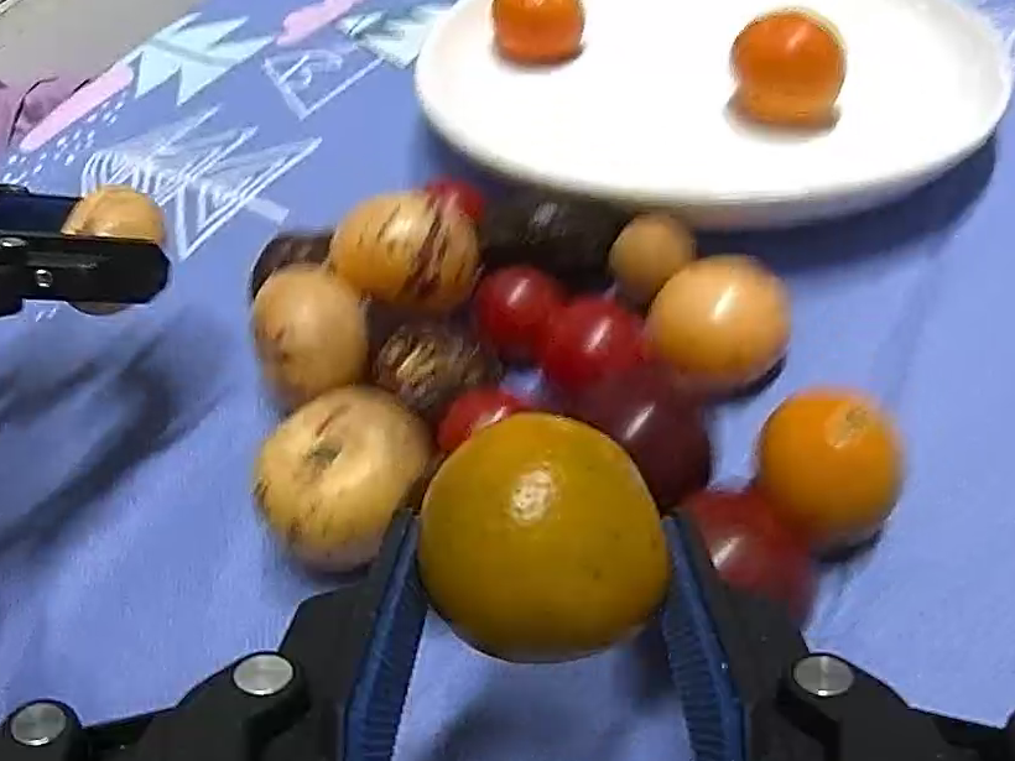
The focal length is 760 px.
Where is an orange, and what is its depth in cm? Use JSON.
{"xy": [540, 521], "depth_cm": 9.4}
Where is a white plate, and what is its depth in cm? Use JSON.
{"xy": [629, 124], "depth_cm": 30.3}
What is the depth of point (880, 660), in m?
0.15
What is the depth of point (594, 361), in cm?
19.9
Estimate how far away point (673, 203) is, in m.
0.22
